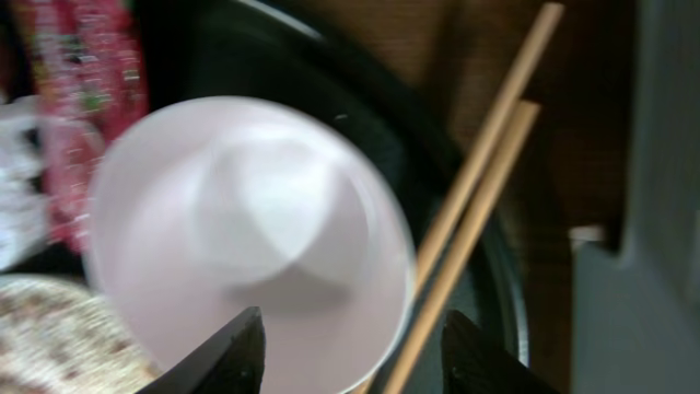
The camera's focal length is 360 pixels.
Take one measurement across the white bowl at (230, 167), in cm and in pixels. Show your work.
Real span ≈ 12.0 cm
Edges: (91, 205), (411, 281)
Span in pixels = √((411 − 91)² + (281 − 205)²) = 329 px
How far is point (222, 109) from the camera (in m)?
0.131
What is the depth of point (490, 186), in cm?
14.0
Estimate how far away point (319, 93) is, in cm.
15.1
